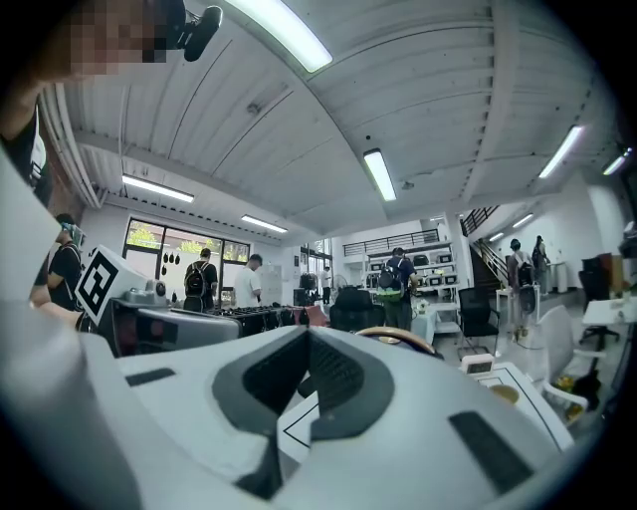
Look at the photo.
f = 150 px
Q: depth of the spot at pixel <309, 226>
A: about 379.6 centimeters
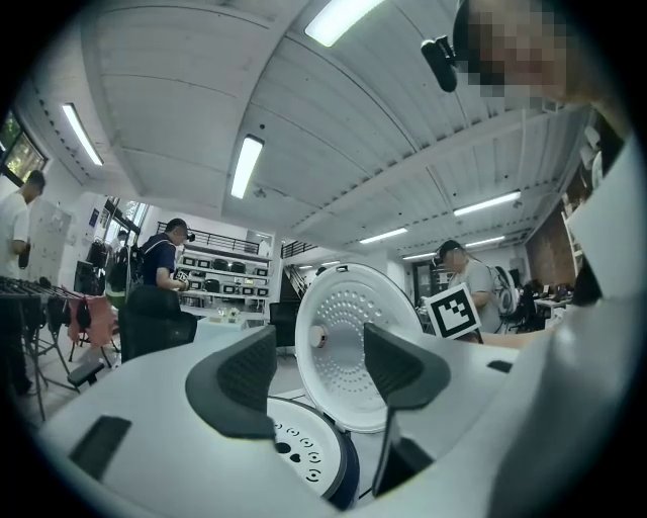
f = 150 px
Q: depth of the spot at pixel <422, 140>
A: about 131.5 centimeters
